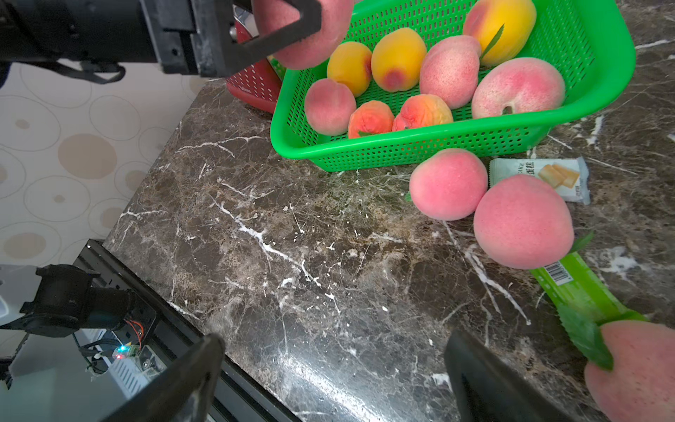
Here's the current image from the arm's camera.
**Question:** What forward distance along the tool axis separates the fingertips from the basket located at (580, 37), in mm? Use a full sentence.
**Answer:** The forward distance from the fingertips along the gripper's axis to the basket located at (580, 37) is 222 mm.

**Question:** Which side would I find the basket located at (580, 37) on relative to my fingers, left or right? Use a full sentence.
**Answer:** From the hand's current position, the basket located at (580, 37) is to the right.

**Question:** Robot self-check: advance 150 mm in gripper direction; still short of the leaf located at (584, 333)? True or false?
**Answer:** False.

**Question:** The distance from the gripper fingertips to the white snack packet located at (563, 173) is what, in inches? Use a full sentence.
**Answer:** Right now, the white snack packet located at (563, 173) is 11.9 in from the gripper tips.

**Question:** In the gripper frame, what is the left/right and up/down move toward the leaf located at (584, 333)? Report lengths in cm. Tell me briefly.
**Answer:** Move 19.7 cm to the right and 7.9 cm down.

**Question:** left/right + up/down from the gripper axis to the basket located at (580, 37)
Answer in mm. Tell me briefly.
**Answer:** Go 241 mm to the right and 126 mm up.

